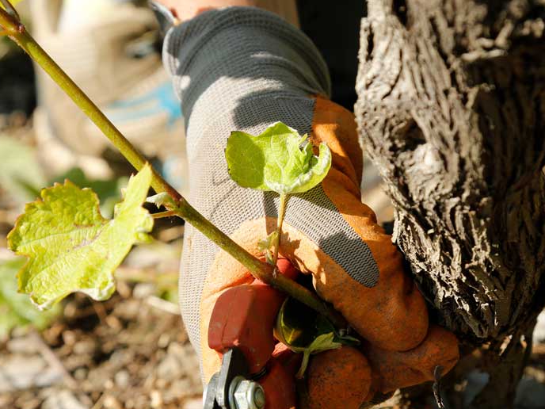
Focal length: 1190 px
How far is pixel [196, 298] from where the picture was taken in cm? A rough figure will do. Say it as you would aloud. Answer: Fifty-seven centimetres
Depth estimate for pixel [165, 260], please. I need it in cm. A rough figure will do. Say it as you would aloud. Answer: Ninety-three centimetres
Looking at this photo, what's the depth of the pruning shears in cm? A rough figure will do. Say it as you would aloud. Answer: Fifty-one centimetres
